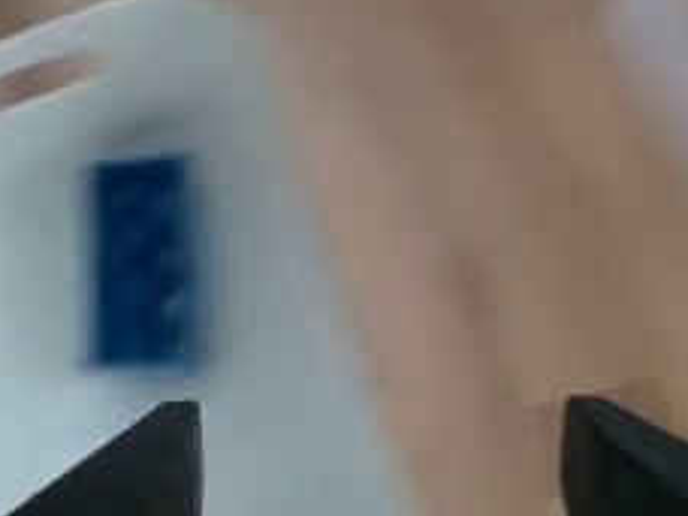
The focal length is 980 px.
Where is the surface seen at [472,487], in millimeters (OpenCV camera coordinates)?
(38, 70, 299)

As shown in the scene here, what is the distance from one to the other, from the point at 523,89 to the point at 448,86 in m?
0.03

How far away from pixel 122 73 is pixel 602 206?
0.508 ft

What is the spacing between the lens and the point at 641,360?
0.31m

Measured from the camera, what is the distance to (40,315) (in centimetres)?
31.0

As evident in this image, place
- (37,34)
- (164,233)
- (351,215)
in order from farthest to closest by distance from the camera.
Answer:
1. (351,215)
2. (164,233)
3. (37,34)

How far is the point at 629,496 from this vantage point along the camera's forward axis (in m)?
0.09

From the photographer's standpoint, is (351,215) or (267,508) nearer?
(267,508)

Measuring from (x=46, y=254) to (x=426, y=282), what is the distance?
0.404 ft

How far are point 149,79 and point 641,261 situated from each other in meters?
0.16

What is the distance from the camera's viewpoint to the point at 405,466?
0.987 feet

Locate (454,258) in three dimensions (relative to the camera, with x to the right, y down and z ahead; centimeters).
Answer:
(3.4, 0.0, 31.4)

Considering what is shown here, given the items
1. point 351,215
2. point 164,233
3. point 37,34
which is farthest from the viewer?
point 351,215

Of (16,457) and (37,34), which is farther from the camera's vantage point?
(16,457)

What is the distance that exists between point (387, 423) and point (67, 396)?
10.1 cm

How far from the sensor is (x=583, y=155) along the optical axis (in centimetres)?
32.0

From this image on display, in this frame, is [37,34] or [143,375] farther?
[143,375]

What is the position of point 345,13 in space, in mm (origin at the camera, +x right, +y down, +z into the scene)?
(0, -83, 333)

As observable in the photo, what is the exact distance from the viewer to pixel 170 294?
0.952 feet

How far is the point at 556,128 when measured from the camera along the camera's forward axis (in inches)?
12.70

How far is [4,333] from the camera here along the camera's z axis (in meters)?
0.31

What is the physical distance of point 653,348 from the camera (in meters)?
0.31

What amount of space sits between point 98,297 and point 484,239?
12.2 centimetres
